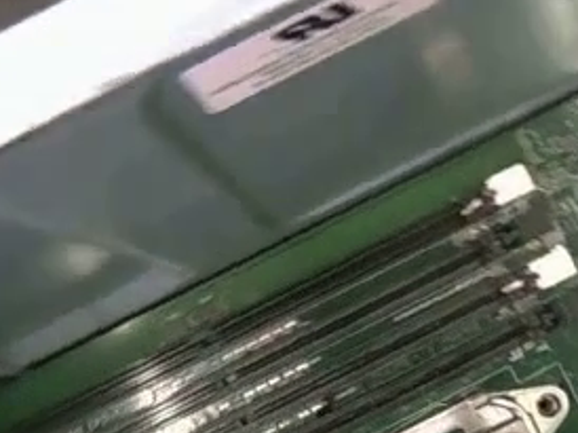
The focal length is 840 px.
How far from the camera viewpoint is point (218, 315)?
20.0 cm

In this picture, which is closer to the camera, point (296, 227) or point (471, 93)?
point (471, 93)

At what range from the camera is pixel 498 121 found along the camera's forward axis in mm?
195

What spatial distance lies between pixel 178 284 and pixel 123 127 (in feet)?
0.356

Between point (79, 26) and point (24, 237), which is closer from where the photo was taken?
point (79, 26)

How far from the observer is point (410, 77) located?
128mm

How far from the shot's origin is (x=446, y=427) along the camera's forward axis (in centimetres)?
19.1

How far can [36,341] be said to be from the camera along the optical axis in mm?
193

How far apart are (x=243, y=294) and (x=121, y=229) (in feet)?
0.225

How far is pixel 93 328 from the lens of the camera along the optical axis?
20.1 centimetres

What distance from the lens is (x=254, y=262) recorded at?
0.202m

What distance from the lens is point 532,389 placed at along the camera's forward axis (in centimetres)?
19.0

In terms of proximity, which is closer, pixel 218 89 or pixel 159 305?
pixel 218 89

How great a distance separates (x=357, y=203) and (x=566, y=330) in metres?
0.058

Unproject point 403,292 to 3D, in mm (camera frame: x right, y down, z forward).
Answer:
(27, 18, 195)

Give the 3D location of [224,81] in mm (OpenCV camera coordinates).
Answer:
(-7, -15, 95)

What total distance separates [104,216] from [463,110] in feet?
0.264

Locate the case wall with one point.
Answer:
[119, 96]
